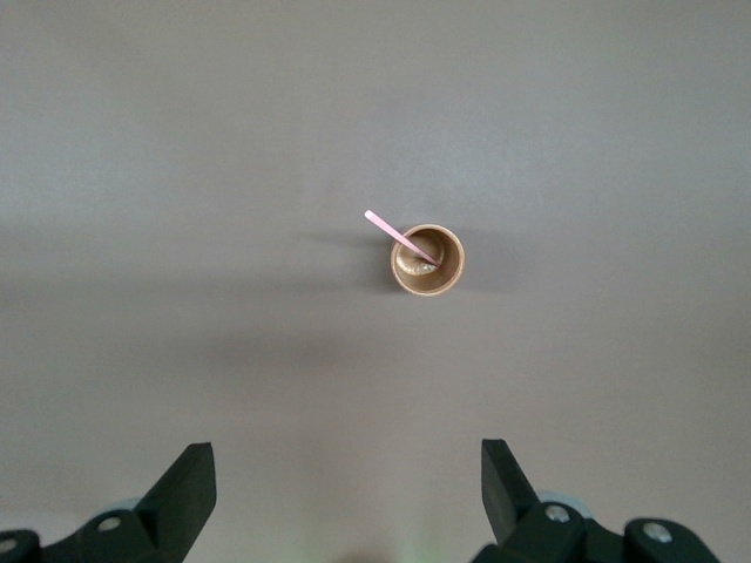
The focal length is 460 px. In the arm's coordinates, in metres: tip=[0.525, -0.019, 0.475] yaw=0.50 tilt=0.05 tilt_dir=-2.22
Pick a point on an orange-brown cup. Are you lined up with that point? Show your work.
Orange-brown cup: at (426, 280)
Going straight down, the gripper lands at: (381, 279)
Error right in the image ≈ 0.058 m
Error up in the image ≈ 0.005 m
Image right, in the arm's axes = (cos(yaw), sin(yaw)) = (cos(0.50), sin(0.50)) = (0.878, 0.479)
Image up, in the arm's axes = (-sin(yaw), cos(yaw)) = (-0.479, 0.878)
Move = error right · image right + error up · image up = 0.058 · (0.878, 0.479) + 0.005 · (-0.479, 0.878) = (0.049, 0.032) m
Goal = tip + move = (0.525, -0.019) + (0.049, 0.032) = (0.574, 0.013) m
Distance to move = √(0.049² + 0.032²) = 0.059 m
Lined up (within 0.02 m)? 0.059 ≥ 0.02, so no
